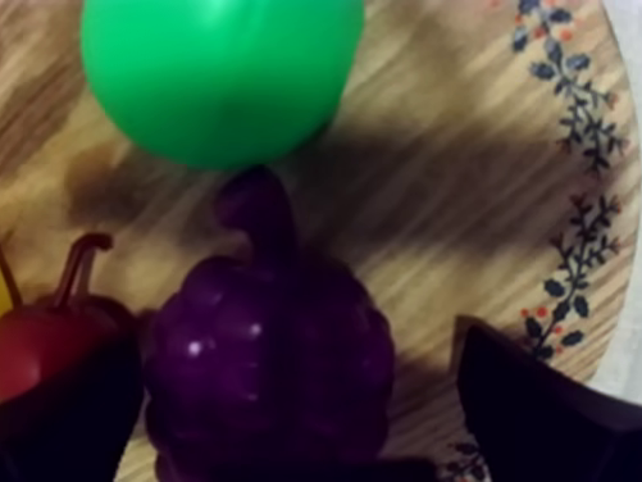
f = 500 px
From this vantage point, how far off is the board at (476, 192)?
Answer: The distance from the camera to the board at (476, 192) is 144 mm.
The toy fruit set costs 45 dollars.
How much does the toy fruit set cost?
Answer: 45 dollars
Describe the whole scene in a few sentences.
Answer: Several shiny toy-like fruits sit on a wood-patterned surface with a curved edge and a printed border of dark leaves and red berries. A purple bunch of grapes is in front, with a bright green rounded object behind it and a red item with a stem on the left. Dark gripper fingers show at the lower left and right.
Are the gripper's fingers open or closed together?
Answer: Open
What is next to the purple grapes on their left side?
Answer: A red, rounded item with a curved stem is to the left of the purple grapes.
